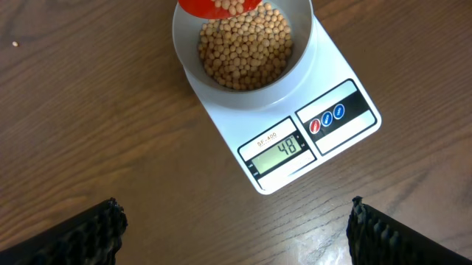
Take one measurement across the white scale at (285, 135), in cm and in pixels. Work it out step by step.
Real size ~ 15.1 cm
Edge pixels: (222, 136), (345, 61)
Size in the image = sqrt((345 - 222)**2 + (136 - 61)**2) = 144 px
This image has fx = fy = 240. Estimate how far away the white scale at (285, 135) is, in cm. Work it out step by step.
Depth = focal length * real size / size in the image = 240 * 15.1 / 144 = 25.2 cm
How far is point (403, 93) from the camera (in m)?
0.26
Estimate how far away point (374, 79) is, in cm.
26.2
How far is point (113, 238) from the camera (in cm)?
9.4
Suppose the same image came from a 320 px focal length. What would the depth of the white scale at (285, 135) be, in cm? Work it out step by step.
Depth = focal length * real size / size in the image = 320 * 15.1 / 144 = 33.6 cm
